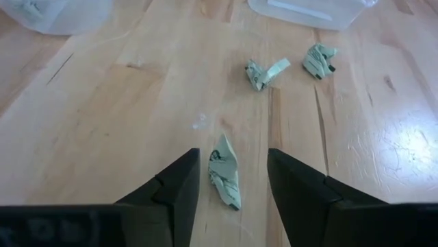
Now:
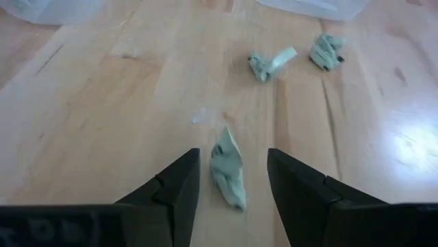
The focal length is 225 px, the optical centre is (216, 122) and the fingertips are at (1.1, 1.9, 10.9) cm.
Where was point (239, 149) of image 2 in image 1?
[235, 153]
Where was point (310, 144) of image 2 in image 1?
[302, 149]
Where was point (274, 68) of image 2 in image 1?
[269, 78]
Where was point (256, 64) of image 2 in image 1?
[252, 74]
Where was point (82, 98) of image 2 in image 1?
[91, 105]
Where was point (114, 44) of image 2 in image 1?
[120, 53]
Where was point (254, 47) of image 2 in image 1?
[252, 57]
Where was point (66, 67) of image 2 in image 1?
[75, 76]
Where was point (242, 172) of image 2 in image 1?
[238, 175]
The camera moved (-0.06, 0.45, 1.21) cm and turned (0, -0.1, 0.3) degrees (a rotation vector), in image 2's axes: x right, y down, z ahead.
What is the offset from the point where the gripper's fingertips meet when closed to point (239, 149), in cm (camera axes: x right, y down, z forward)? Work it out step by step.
Match in image 1: (235, 153)
Lens distortion: small
Corrected for the turn = (235, 153) rotated by (0, 0.1, -0.3) degrees = (236, 153)
Disparity in y = 153 - 149 = 4 px, too small to triangulate
Depth by eye: about 14.3 cm
Right of the camera = (x - centre x) * depth / focal length = (239 - 216) * 14.3 / 225 = 1.5 cm
Down from the camera = (y - centre y) * depth / focal length = (149 - 122) * 14.3 / 225 = 1.7 cm
Offset = (right, down, depth) - fingertips = (1.5, 1.7, 14.3) - (1.1, 1.9, 10.9) = (0.4, -0.2, 3.4) cm
If I closed now, would that point be between the fingertips? no
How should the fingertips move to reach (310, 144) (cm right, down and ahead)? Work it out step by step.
Match in image 1: (302, 149)
Lens distortion: small
Corrected for the turn = (302, 149) rotated by (0, 0.1, -0.3) degrees = (303, 149)
Disparity in x = 303 - 310 = -7 px, too small to triangulate
Depth by eye: about 15.4 cm
Right of the camera = (x - centre x) * depth / focal length = (310 - 216) * 15.4 / 225 = 6.4 cm
Down from the camera = (y - centre y) * depth / focal length = (144 - 122) * 15.4 / 225 = 1.5 cm
Offset = (right, down, depth) - fingertips = (6.4, 1.5, 15.4) - (1.1, 1.9, 10.9) = (5.3, -0.4, 4.5) cm
If I closed now, would that point be between the fingertips? no
